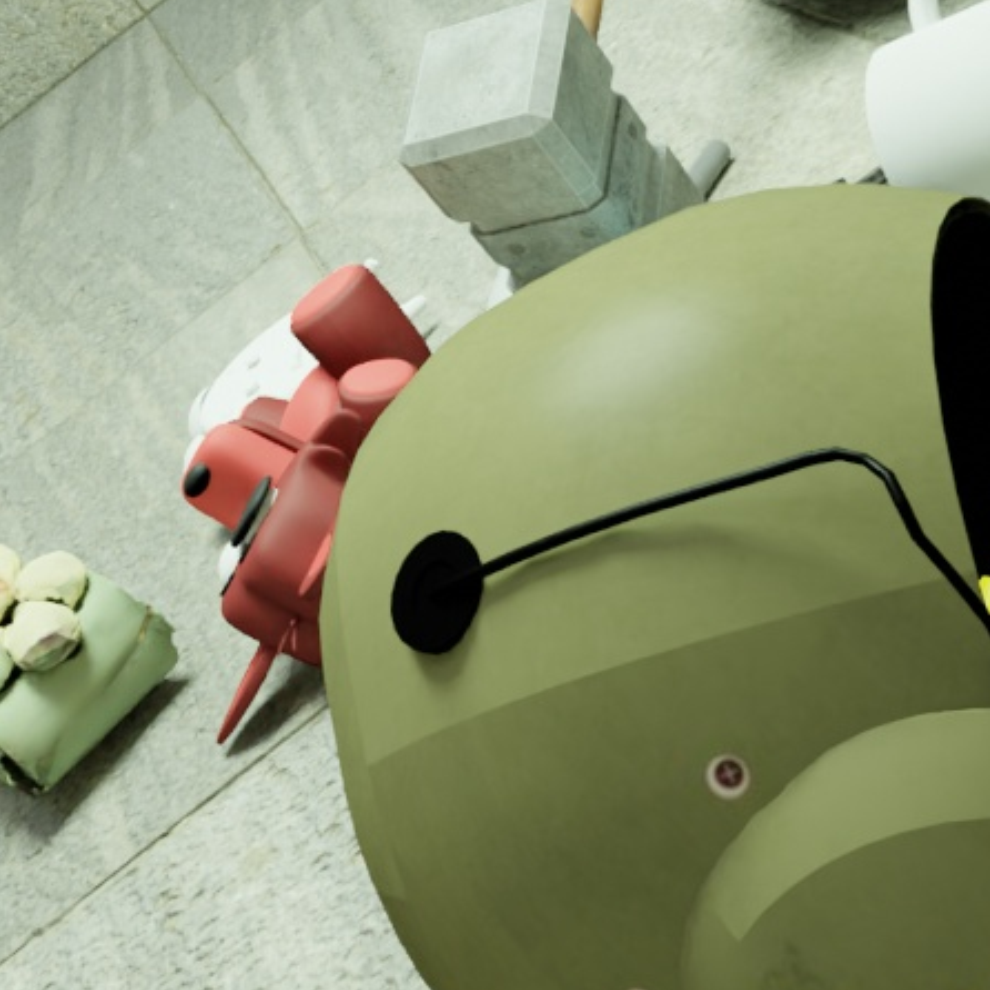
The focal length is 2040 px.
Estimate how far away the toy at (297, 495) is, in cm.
97.7
